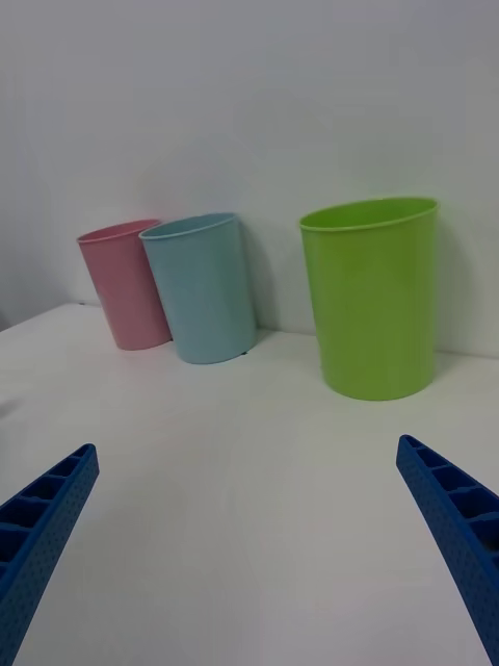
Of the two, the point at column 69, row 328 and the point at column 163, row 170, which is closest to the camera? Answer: the point at column 163, row 170
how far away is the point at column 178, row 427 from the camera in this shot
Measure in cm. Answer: 54.2 centimeters
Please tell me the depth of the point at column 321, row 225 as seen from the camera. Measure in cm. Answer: 53.6 centimeters
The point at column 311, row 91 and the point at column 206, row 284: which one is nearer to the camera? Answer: the point at column 311, row 91
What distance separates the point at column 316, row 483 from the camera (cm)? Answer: 41.2 centimeters
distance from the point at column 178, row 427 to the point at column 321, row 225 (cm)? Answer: 32.6 centimeters
